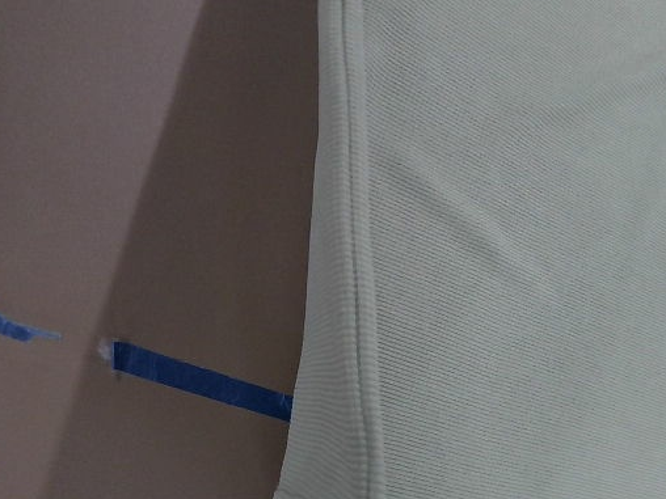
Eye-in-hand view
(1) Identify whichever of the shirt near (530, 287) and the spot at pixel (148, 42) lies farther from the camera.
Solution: the shirt near (530, 287)
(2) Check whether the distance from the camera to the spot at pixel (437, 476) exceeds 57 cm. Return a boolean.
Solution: false
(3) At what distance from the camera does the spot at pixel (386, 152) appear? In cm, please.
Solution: 26.8 cm
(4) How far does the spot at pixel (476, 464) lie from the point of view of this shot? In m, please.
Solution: 0.283 m
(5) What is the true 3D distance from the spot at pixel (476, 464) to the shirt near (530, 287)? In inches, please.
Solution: 3.6 in
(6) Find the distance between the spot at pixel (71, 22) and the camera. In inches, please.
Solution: 8.4 in
